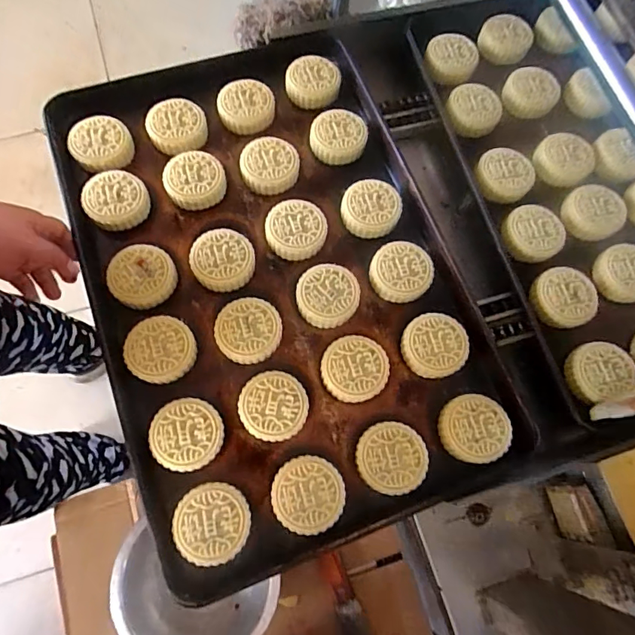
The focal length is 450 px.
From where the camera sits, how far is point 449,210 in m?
0.61

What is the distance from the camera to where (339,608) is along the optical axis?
22.07 inches

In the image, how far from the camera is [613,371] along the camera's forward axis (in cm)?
50.5

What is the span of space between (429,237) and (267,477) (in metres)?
0.34

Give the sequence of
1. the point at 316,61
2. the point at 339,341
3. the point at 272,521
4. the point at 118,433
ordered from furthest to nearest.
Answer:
the point at 118,433 → the point at 316,61 → the point at 339,341 → the point at 272,521

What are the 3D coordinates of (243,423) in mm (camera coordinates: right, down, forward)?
(-76, 109, 466)

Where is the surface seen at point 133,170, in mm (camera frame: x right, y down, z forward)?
(-226, -181, 554)

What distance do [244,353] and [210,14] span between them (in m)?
1.47

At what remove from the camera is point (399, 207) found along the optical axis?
0.55m

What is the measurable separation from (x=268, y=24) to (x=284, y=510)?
64.1 cm

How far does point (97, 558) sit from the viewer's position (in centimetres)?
56.5

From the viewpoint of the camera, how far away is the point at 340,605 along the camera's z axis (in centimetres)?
56.1

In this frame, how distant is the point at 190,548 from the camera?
42.2 cm

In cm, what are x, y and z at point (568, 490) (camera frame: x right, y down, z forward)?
(25.8, 17.8, 46.5)

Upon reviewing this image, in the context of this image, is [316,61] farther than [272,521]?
Yes

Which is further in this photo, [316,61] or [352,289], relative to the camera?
[316,61]

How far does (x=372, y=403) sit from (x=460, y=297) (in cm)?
16.2

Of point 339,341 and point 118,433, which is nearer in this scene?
point 339,341

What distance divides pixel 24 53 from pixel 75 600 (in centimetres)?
197.0

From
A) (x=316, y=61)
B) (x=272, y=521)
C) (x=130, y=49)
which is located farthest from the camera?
(x=130, y=49)

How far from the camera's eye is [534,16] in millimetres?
681

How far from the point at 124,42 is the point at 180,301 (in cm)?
146.0

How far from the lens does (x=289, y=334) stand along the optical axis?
0.52 m
